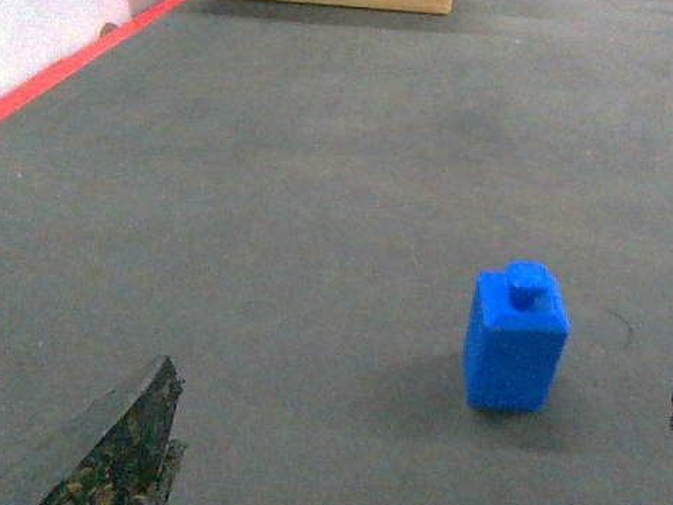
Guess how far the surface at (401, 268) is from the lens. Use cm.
44.7
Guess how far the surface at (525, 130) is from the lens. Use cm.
65.6
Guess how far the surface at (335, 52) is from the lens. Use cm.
87.1
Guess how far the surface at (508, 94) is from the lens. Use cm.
74.9
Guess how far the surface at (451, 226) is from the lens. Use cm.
49.4
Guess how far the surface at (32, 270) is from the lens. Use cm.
45.0
